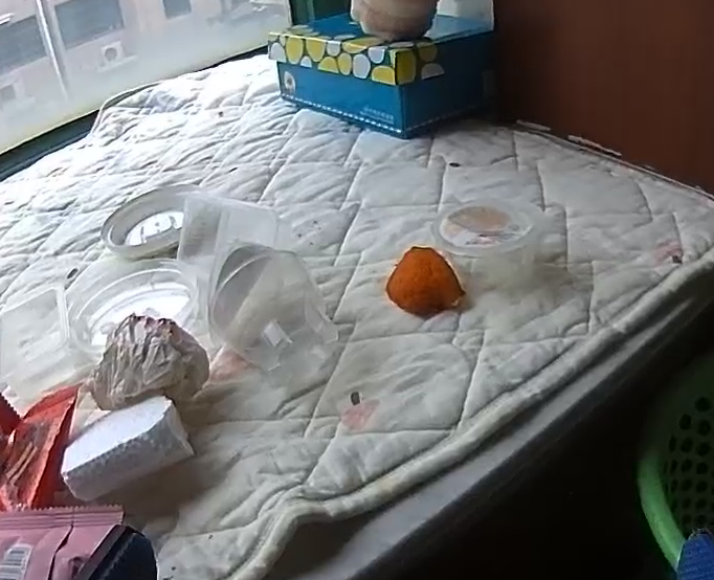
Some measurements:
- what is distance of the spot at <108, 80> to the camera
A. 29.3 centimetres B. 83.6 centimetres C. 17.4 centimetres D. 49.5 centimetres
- B
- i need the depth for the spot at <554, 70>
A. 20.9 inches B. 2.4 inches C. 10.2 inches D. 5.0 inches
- A
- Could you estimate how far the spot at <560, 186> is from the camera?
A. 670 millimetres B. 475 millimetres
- B
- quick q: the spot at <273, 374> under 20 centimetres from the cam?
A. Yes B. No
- B
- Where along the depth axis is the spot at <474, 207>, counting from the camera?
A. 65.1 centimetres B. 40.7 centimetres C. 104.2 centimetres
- B
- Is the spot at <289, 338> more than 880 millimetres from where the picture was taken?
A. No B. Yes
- A
